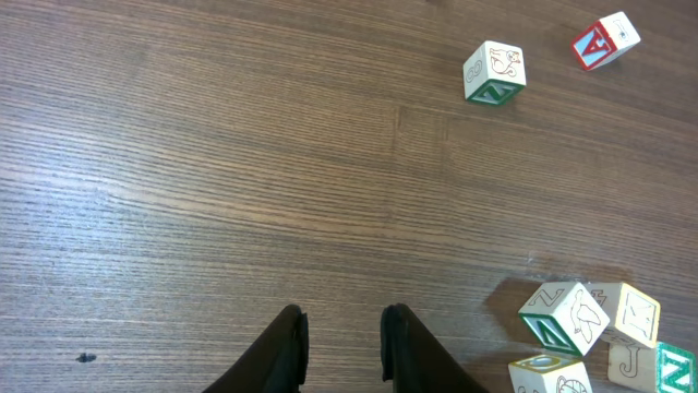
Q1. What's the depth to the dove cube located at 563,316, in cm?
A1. approximately 19.9 centimetres

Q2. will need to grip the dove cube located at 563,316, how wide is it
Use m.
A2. approximately 0.041 metres

